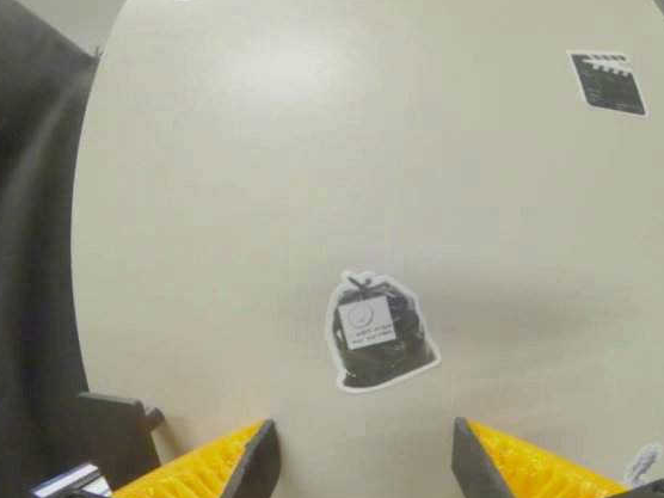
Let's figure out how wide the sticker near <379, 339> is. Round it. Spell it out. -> four centimetres
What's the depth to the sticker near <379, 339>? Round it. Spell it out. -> fifteen centimetres
